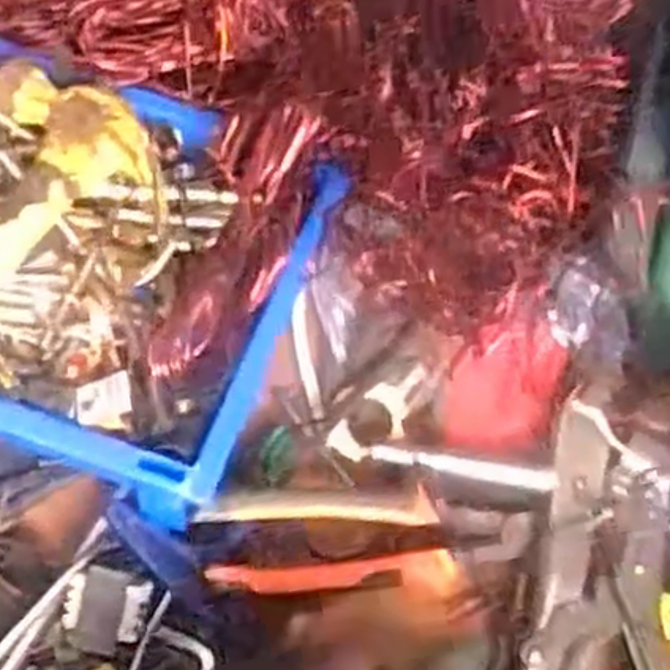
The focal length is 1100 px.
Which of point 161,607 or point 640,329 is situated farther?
point 640,329

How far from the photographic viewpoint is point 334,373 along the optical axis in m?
0.63

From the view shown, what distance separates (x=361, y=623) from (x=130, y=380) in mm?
185

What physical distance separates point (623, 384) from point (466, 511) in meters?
0.11

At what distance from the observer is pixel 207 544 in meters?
0.56

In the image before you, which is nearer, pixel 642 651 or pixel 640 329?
pixel 642 651

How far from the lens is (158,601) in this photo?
54.8cm

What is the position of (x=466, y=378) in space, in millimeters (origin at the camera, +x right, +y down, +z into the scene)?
(72, 25, 624)

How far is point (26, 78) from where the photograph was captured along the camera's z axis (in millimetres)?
568

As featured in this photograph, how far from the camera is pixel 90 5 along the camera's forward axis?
608mm

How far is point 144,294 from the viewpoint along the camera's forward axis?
56.6cm

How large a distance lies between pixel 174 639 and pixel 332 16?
13.07 inches

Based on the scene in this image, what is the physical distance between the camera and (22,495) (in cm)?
56.3

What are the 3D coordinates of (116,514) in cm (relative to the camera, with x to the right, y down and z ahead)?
(-11.2, 9.1, 54.9)

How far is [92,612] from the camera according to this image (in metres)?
0.55

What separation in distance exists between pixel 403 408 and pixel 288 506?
10.5cm

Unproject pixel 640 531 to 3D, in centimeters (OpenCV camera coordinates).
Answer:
(15.9, 10.4, 59.0)

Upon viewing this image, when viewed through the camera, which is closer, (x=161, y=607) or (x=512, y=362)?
(x=161, y=607)

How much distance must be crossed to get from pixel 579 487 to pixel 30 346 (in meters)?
0.29

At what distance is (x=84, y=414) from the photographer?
51.1 centimetres
